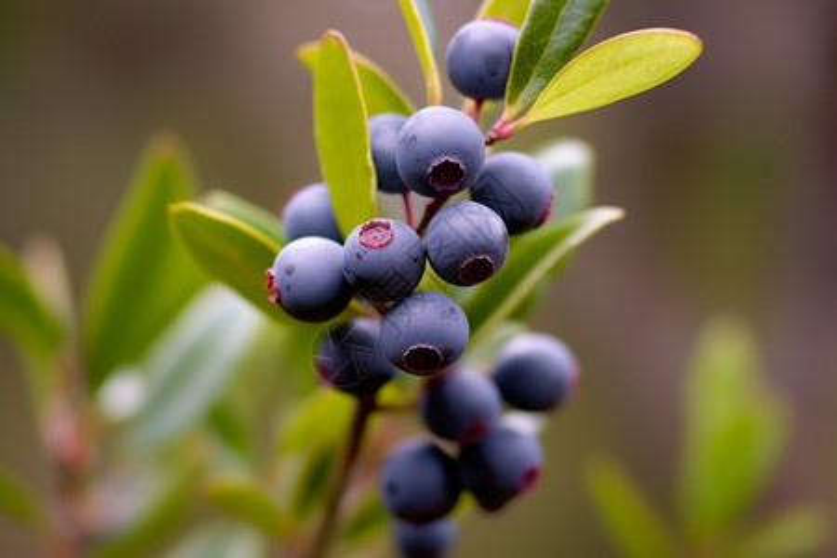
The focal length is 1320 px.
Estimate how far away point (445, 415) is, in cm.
15.3
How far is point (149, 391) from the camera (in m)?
0.212
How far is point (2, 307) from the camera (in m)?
0.194
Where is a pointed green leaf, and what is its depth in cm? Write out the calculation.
Pixel: (140, 265)
Edges: (95, 387), (173, 140)
Span in the image = sqrt((173 - 95)^2 + (387 - 140)^2) = 259 px
Actual span ≈ 3.9 cm
Depth = focal length * actual span / span in the image = 1320 * 3.9 / 259 = 19.9 cm
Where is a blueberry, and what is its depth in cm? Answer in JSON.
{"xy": [439, 151], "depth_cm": 13.2}
